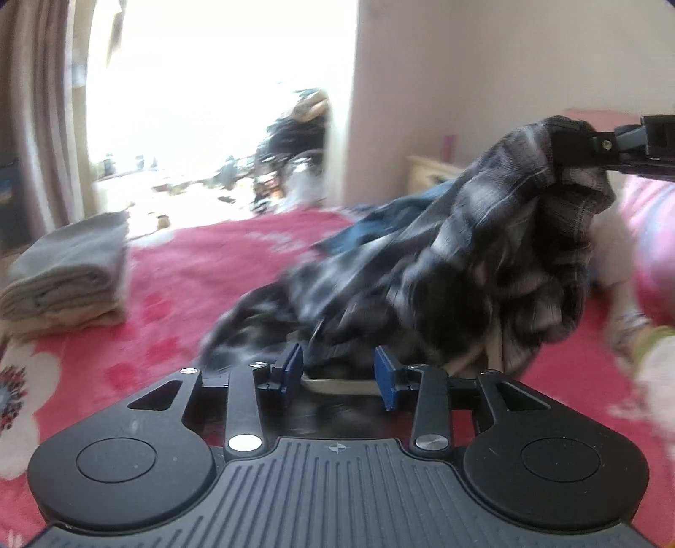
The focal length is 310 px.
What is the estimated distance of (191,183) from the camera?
217.2 centimetres

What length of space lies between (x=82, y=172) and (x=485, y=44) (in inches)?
92.70

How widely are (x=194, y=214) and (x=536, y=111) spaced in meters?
2.234

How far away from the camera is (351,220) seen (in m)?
0.749

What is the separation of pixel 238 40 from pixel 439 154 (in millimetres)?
1636

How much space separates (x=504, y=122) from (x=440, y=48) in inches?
23.61

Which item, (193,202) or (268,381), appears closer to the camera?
(268,381)

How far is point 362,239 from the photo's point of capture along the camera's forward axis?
562mm

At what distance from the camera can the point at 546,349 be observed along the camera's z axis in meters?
0.376

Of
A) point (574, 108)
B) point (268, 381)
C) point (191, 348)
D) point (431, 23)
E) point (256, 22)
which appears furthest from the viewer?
point (256, 22)

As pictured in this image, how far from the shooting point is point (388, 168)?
1735 millimetres

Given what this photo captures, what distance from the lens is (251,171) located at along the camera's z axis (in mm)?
2075

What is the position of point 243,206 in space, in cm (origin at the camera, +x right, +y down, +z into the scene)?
(-68.5, -49.1, 213.6)

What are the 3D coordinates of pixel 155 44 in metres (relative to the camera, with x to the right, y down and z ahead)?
(-1.275, -1.600, 1.448)

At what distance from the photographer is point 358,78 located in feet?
4.724

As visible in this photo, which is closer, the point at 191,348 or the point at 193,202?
the point at 191,348

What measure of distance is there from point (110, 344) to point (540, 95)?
1873 mm

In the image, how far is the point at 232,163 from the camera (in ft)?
6.740

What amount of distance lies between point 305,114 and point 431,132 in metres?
0.788

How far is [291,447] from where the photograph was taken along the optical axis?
60mm

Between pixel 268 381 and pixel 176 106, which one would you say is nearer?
pixel 268 381

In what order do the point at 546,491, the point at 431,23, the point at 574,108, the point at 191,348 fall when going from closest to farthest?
the point at 546,491 < the point at 191,348 < the point at 574,108 < the point at 431,23

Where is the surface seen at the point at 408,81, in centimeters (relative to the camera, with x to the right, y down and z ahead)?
(39.0, -110.1, 151.6)
